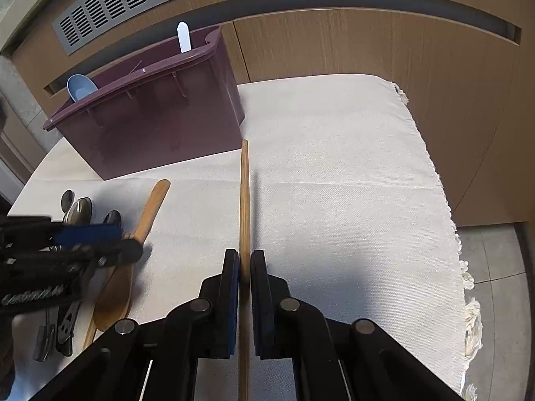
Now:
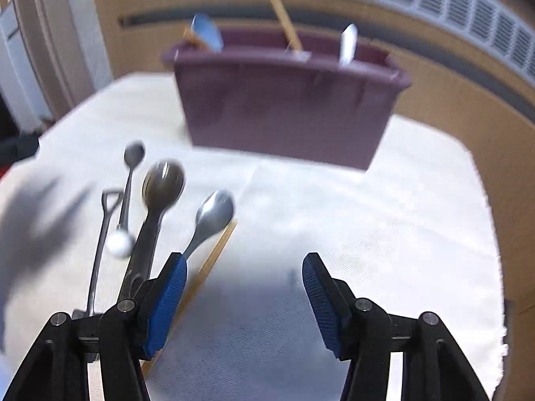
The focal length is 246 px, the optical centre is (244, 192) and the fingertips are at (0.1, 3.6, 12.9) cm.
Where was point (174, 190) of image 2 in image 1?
[86, 219]
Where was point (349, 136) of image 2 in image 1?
[201, 124]
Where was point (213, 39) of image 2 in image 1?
[76, 92]
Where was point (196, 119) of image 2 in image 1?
[92, 160]
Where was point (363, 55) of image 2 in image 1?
[196, 43]
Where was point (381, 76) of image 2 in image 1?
[180, 60]
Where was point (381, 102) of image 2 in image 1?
[202, 82]
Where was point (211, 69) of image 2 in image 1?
[73, 119]
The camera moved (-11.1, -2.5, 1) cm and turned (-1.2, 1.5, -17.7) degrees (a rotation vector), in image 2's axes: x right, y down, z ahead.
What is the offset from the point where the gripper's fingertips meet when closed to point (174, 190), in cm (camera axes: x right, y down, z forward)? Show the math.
In image 1: (86, 219)
Lens distortion: too large to triangulate
Depth by eye ≈ 19.8 cm
Right of the camera ≈ -5.8 cm
Down from the camera ≈ -0.2 cm
Offset = (right, down, depth) − fingertips = (-5.8, -0.2, 19.8) − (0.1, 3.6, 12.9) = (-5.9, -3.8, 6.9) cm
Between the fingers? no
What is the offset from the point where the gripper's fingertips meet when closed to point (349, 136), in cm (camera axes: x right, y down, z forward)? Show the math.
In image 1: (201, 124)
Lens distortion: too large to triangulate
Depth by eye ≈ 18.8 cm
Right of the camera ≈ 8.8 cm
Down from the camera ≈ -4.7 cm
Offset = (right, down, depth) − fingertips = (8.8, -4.7, 18.8) − (0.1, 3.6, 12.9) = (8.7, -8.3, 5.9) cm
Between the fingers? no
